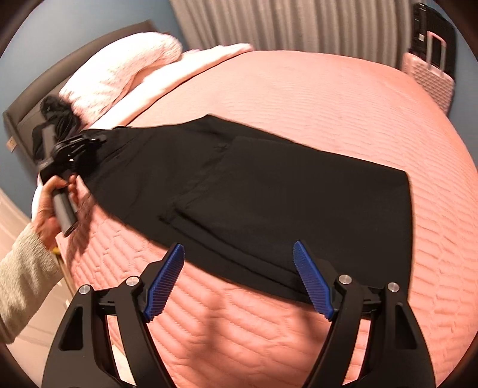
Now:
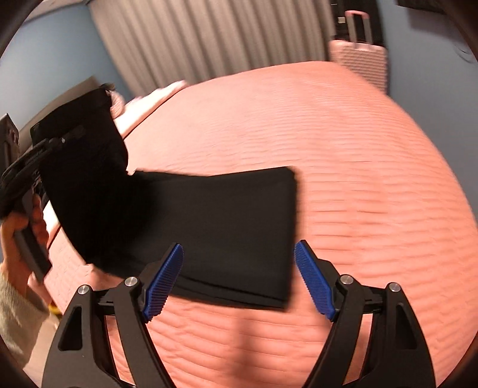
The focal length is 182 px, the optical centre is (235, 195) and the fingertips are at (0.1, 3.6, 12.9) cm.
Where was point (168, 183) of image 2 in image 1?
[258, 143]
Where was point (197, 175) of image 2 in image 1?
[299, 144]
